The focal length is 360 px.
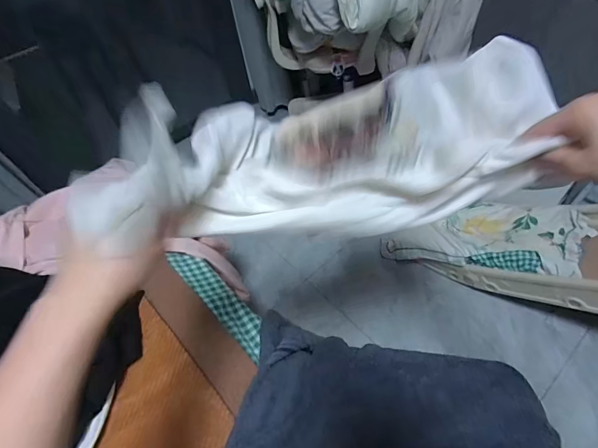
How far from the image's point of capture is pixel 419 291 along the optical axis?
1275mm

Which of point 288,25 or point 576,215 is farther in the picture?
point 288,25

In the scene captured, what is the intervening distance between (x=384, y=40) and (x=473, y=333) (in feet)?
3.392

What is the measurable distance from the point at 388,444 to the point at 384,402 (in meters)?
0.056

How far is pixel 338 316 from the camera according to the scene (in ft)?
4.131

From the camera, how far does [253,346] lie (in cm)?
72.0

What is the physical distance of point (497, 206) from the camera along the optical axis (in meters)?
1.230

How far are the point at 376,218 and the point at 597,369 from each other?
1110 millimetres

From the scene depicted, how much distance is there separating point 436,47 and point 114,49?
1426 millimetres

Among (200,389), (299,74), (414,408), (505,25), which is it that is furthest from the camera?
(299,74)

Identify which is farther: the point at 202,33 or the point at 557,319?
the point at 202,33

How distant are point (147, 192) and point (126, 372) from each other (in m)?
0.513

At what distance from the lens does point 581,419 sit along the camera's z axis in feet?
3.229

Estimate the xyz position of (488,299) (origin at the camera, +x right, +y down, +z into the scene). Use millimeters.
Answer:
(658, 262, 1238)

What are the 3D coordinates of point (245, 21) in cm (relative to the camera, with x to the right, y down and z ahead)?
(-24.8, -95.0, 172.1)

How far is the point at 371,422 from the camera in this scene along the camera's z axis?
1.748ft

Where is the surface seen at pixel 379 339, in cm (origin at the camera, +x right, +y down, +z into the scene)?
(26.4, 37.7, 117.8)

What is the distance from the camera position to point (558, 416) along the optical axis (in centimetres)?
102.3

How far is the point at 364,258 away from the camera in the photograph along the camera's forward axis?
1.364 m

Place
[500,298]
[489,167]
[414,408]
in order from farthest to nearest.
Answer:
1. [500,298]
2. [414,408]
3. [489,167]

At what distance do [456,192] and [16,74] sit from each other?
1.812 meters

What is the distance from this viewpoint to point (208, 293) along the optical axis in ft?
2.577

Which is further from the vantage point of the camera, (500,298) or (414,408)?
(500,298)
